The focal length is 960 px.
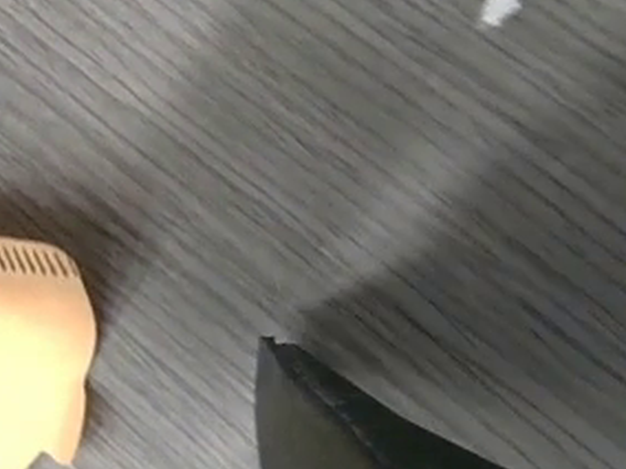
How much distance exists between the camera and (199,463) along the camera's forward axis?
6.79 inches

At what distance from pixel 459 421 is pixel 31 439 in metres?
0.08

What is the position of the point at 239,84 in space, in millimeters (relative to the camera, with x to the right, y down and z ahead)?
(-12, -23, 146)

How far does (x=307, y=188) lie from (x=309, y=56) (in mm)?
20

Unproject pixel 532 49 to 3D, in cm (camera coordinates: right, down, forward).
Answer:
(2.7, -2.3, 13.1)

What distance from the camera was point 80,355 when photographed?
17.0 centimetres

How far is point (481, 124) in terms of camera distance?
0.14 m

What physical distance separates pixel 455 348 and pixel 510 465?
0.76 inches

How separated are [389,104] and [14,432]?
0.331 feet

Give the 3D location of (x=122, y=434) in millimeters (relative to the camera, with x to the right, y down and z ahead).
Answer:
(-36, 38, 178)

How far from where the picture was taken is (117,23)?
0.494ft

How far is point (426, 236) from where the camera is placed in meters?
0.14

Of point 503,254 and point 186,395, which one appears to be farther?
point 186,395

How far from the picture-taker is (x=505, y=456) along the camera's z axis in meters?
0.15

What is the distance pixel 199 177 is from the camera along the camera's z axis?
0.505 feet

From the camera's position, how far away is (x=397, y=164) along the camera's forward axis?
142 millimetres

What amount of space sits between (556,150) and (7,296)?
0.309 ft

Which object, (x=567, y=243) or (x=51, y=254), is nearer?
(x=567, y=243)

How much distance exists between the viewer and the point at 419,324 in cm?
14.8

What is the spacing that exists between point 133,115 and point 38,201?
1.07 inches

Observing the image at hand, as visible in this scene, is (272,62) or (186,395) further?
(186,395)
